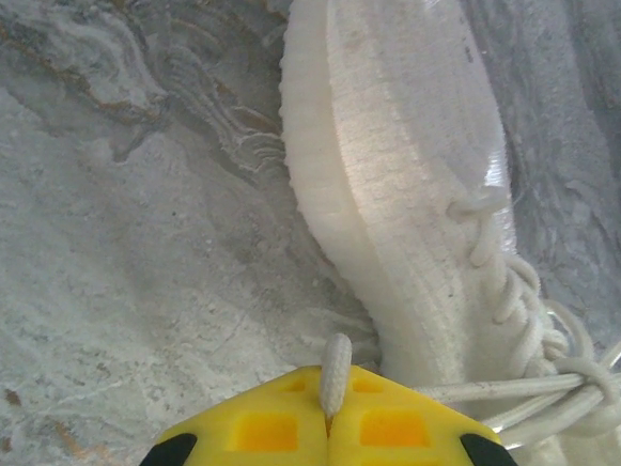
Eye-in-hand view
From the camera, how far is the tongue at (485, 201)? 0.124 m or so.
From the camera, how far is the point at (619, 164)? 0.287 m or so.
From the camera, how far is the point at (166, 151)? 0.118 m or so.
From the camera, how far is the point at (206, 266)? 0.125 m or so.
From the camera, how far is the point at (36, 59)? 0.101 m or so.
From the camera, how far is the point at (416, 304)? 0.122 m or so.
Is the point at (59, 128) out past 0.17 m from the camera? No.
